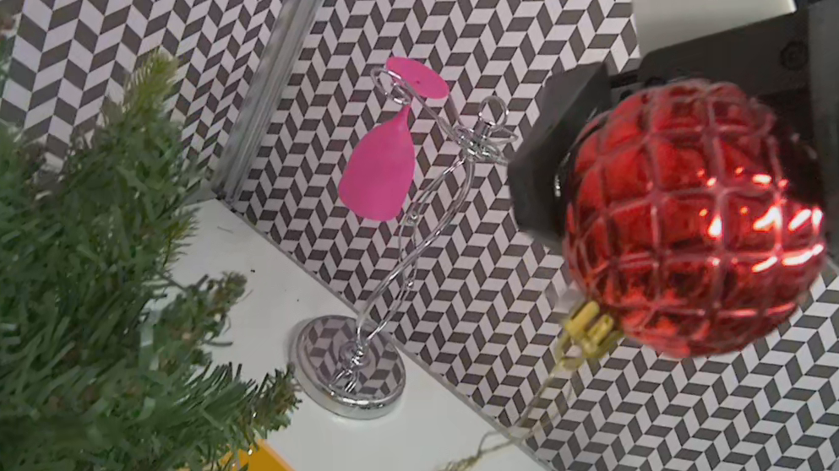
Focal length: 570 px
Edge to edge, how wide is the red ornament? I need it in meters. roughly 0.046 m
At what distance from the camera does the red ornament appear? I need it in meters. Somewhere near 0.109 m.
